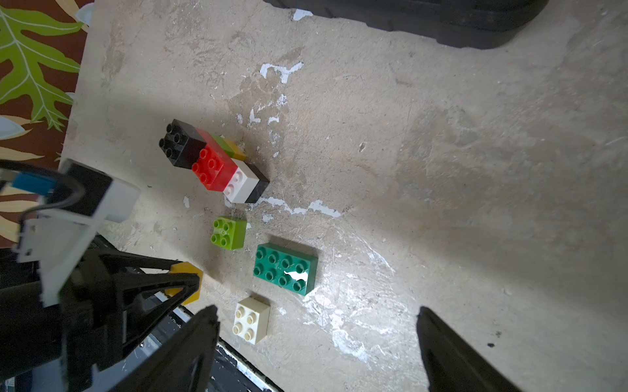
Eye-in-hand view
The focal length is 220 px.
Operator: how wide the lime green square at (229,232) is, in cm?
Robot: Approximately 3.8 centimetres.
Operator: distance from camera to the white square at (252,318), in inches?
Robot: Its depth is about 9.0 inches.
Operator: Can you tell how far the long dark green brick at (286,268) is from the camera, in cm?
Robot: Roughly 21.4 centimetres.
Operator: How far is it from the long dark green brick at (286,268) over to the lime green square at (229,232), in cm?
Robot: About 8.4 centimetres, straight-line.
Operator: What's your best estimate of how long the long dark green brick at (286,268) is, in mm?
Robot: It's 65 millimetres long.
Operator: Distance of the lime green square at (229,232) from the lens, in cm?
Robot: I'd say 25.3 centimetres.
